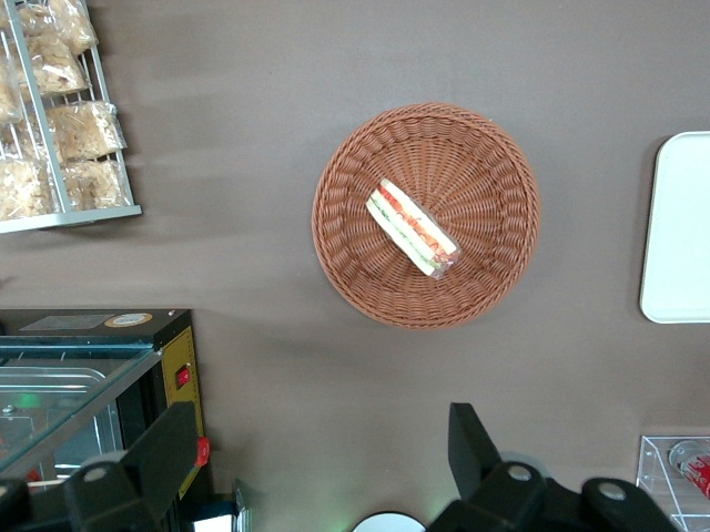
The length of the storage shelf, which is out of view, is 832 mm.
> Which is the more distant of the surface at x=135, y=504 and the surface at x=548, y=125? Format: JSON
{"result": "surface at x=548, y=125"}
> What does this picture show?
A wrapped sandwich lies in a round woven basket on a grey surface, with a rack of bagged food, a black and yellow appliance, a white tray and a clear holder with a red can around it, and black gripper parts at the bottom edge.
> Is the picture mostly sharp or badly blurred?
Mostly sharp
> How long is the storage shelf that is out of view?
832 mm
